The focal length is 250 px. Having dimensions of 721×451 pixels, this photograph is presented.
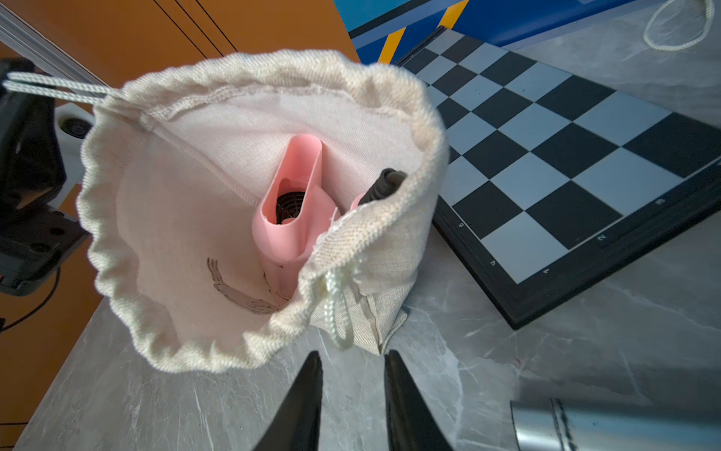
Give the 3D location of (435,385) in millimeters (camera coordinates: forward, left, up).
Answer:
(191, -62, -117)

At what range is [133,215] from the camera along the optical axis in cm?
12.2

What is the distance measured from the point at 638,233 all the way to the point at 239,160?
0.237m

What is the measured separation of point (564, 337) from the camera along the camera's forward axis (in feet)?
0.551

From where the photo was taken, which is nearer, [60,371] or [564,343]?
[564,343]

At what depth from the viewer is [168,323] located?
10.4 cm

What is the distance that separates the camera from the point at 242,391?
0.886 ft

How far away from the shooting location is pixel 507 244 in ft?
0.578

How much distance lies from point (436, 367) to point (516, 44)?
0.370m

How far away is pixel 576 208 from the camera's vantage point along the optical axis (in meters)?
0.166

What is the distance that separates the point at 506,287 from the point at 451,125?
0.153 m

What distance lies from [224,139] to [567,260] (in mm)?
215

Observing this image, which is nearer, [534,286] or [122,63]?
[534,286]

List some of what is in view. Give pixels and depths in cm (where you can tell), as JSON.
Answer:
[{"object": "silver-grey microphone", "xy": [605, 425], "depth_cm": 12.7}, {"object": "chessboard", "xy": [566, 156], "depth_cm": 18.4}, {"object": "pale pink hair dryer", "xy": [293, 218]}, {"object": "open cream drawstring bag", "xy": [167, 312], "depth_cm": 10.9}]

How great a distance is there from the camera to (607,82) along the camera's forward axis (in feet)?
0.767

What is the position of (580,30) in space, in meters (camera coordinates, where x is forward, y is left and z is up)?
(0.274, -0.249, 0.192)

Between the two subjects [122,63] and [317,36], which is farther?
[122,63]

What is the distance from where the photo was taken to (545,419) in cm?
13.9
